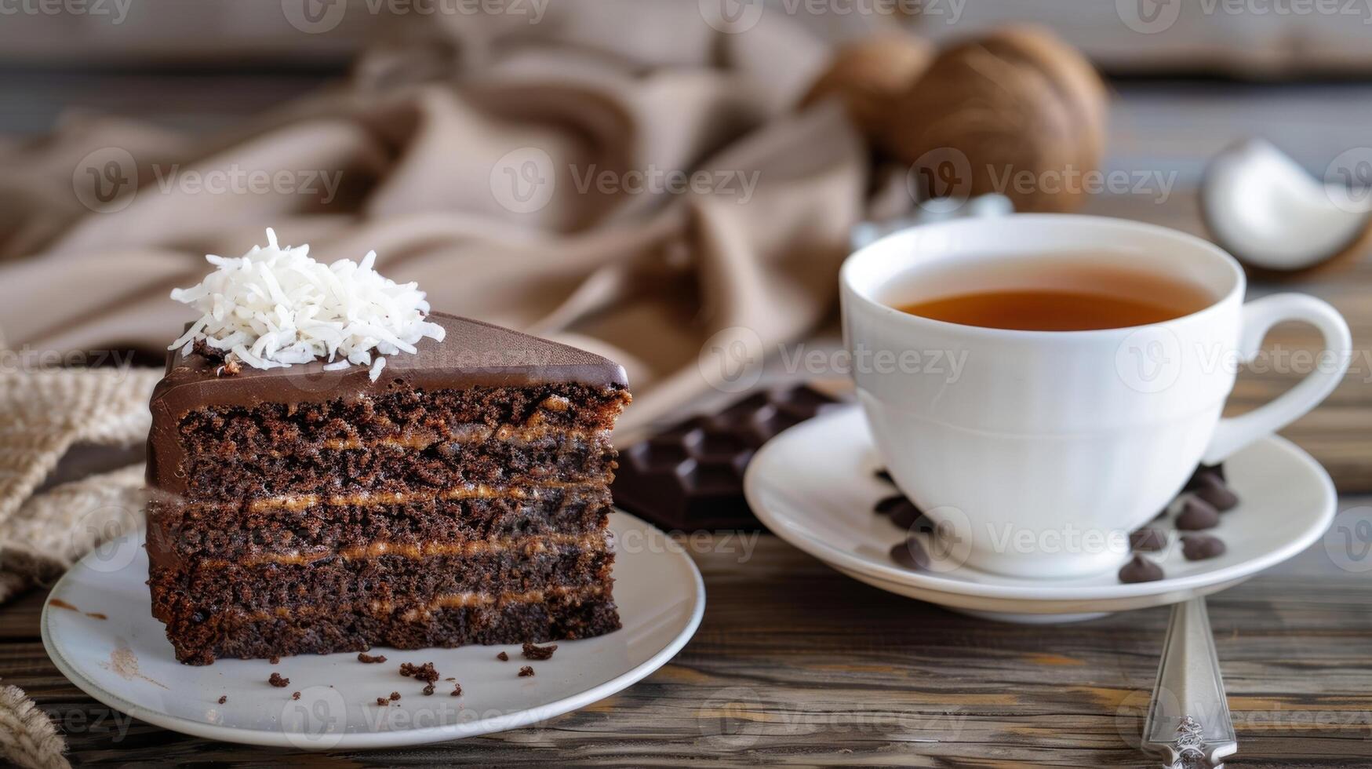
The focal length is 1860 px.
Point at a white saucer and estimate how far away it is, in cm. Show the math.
Pixel: (344, 681)
Endpoints: (65, 670), (685, 643)
Apparent span = √((685 - 65)² + (670 - 643)²) = 621 px
Actual span ≈ 14.6 cm
Distance from the camera = focal length · actual span / apparent span = 1860 · 14.6 / 621 = 43.7 cm
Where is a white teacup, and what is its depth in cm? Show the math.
Pixel: (1062, 395)
Endpoints: (860, 400), (1342, 375)
Apparent span = √((1342 - 860)² + (400 - 375)²) = 483 px
Actual span ≈ 11.9 cm
Distance from the camera = focal length · actual span / apparent span = 1860 · 11.9 / 483 = 45.8 cm
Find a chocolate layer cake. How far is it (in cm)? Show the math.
Pixel: (383, 499)
Endpoints: (148, 523), (613, 470)
Apparent span = √((613 - 148)² + (523 - 470)²) = 468 px
Actual span ≈ 11.5 cm
Distance from the camera = focal length · actual span / apparent span = 1860 · 11.5 / 468 = 45.7 cm
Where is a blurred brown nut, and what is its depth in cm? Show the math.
Pixel: (1006, 120)
Endpoints: (890, 114), (1104, 122)
Apparent span = √((1104 - 890)² + (122 - 114)²) = 214 px
Actual span ≈ 8.1 cm
Distance from the camera = focal length · actual span / apparent span = 1860 · 8.1 / 214 = 70.4 cm
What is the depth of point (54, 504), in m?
0.500
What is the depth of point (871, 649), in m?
0.459
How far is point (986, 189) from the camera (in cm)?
70.6
